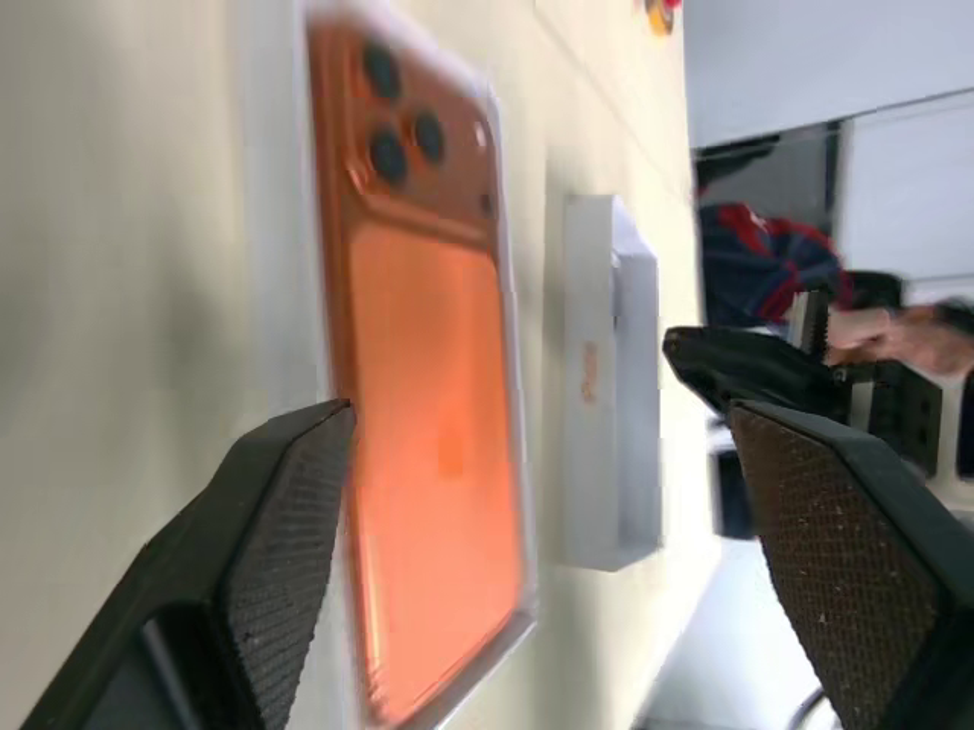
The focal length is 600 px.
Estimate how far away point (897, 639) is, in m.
0.06
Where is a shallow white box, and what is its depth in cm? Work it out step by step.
Location: (614, 498)
Edges: (608, 196), (614, 569)
Apparent span = √((614 − 608)² + (569 − 196)²) = 373 px
Real span ≈ 18.6 cm
Distance from the camera = focal length × real span ÷ apparent span = 600 × 18.6 ÷ 373 = 29.9 cm
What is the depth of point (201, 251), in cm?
12.8
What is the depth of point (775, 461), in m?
0.09
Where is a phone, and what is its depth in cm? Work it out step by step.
Location: (404, 143)
Edges: (398, 48), (444, 685)
Apparent span = √((444 − 398)² + (685 − 48)²) = 639 px
Real span ≈ 16.7 cm
Distance from the camera = focal length × real span ÷ apparent span = 600 × 16.7 ÷ 639 = 15.7 cm
